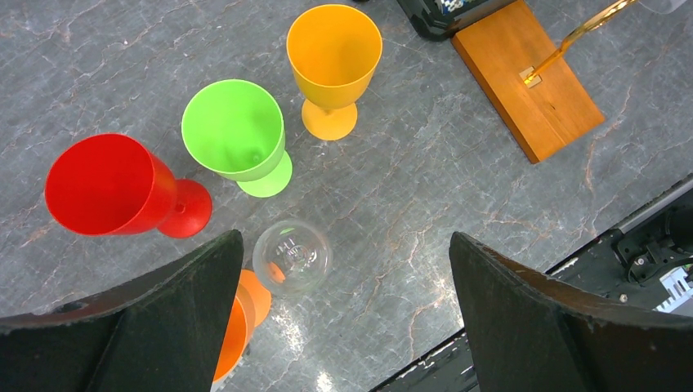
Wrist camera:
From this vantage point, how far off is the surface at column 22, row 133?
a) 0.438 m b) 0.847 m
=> a)
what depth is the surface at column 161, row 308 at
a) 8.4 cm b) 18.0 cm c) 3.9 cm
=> a)
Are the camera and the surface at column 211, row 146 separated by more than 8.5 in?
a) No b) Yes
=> b)
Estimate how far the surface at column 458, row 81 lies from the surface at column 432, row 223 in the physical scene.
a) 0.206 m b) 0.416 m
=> a)
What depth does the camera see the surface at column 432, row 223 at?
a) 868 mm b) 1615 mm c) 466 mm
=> c)
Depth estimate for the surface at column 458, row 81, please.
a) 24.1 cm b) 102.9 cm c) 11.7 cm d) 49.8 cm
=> d)
